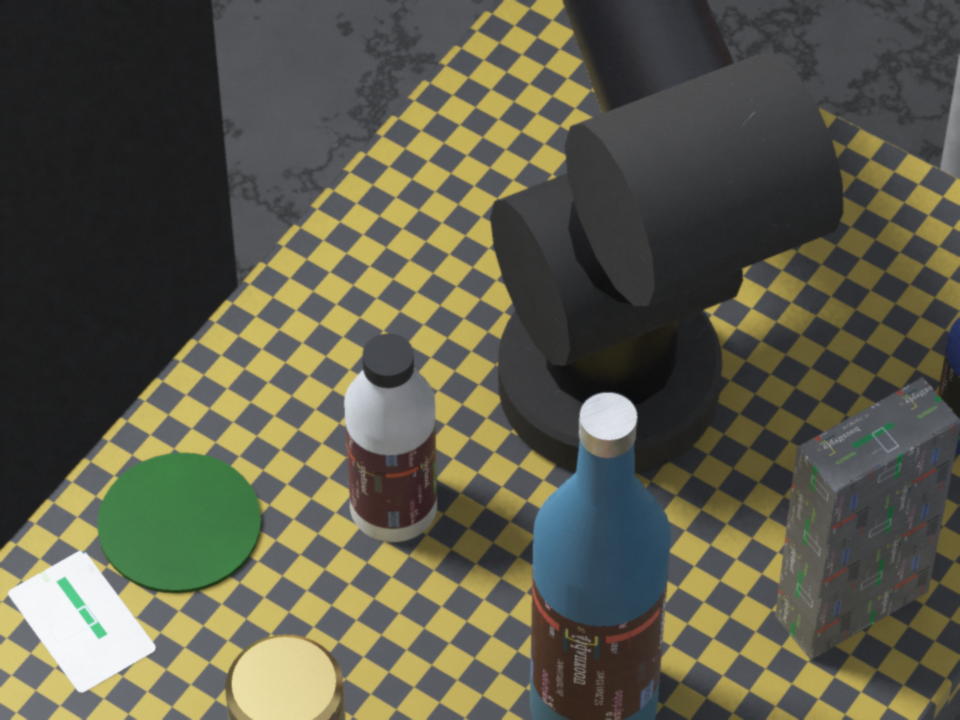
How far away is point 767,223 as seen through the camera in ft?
6.33

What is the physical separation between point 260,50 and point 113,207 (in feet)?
2.38

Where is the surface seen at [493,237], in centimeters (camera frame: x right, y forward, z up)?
(0.8, 217.5, 7.4)

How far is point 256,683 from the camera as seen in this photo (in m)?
2.01

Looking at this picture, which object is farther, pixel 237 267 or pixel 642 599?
pixel 237 267

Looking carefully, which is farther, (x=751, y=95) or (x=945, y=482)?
(x=945, y=482)

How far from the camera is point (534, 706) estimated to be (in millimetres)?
2119

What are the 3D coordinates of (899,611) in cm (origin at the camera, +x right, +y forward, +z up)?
(25.4, 217.7, -15.2)

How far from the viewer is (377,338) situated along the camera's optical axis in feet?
6.88

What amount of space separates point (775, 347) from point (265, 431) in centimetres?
32.8

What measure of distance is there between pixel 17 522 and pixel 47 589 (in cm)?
76.4

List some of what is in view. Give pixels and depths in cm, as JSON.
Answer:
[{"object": "coaster", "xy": [179, 522], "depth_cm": 220.9}]

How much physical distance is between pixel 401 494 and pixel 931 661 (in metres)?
0.33

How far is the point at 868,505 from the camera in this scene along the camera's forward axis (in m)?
2.04

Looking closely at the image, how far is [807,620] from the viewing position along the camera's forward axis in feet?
6.99

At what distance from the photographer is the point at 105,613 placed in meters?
2.17

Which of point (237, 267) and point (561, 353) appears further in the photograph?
point (237, 267)

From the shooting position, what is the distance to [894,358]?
2285 mm
